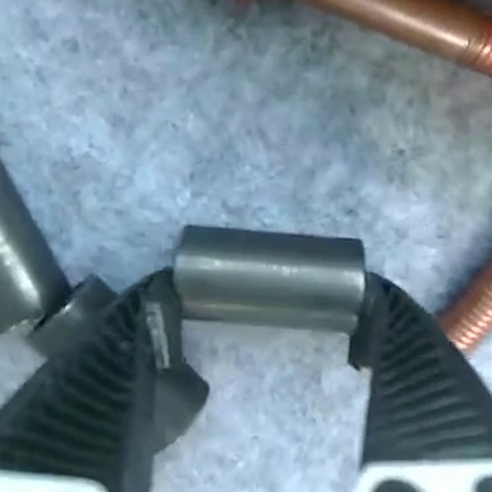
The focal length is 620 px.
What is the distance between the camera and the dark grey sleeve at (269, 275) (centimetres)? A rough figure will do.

Approximately 10 cm.

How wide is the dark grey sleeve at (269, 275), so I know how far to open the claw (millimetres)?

Roughly 16 mm.

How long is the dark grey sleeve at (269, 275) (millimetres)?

Roughly 33 mm.

